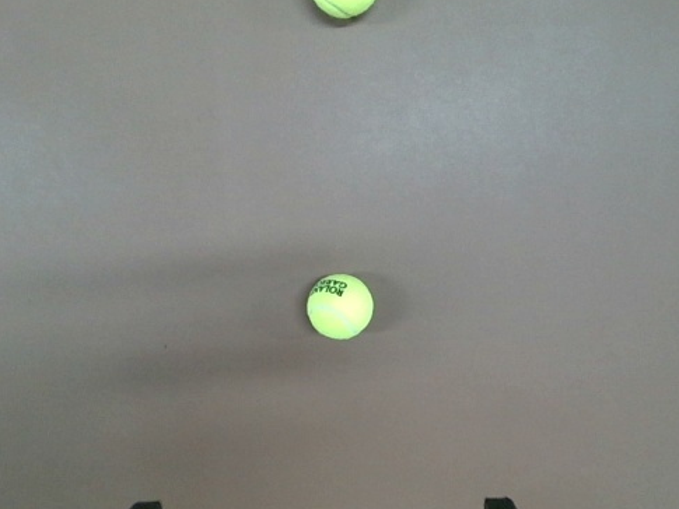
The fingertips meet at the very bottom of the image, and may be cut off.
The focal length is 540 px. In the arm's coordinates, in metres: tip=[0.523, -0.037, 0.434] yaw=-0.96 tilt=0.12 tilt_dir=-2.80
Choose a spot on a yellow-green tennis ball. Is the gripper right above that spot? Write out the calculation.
Yellow-green tennis ball: pixel (339, 301)
Where the gripper would land: (357, 279)
Offset right in the picture ≈ -0.018 m
Offset up in the picture ≈ -0.018 m
Picture right, in the arm's axes = (cos(yaw), sin(yaw)) = (cos(-0.96), sin(-0.96)) = (0.574, -0.819)
Picture up, in the arm's axes = (-sin(yaw), cos(yaw)) = (0.819, 0.574)
Move = offset right × picture right + offset up × picture up = -0.018 × (0.574, -0.819) + (-0.018) × (0.819, 0.574) = (-0.025, 0.004) m
Target = tip + move = (0.523, -0.037) + (-0.025, 0.004) = (0.498, -0.033) m
Distance to move = √((-0.025)² + 0.004²) = 0.025 m
Lined up (within 0.02 m)? 0.025 ≥ 0.02, so no
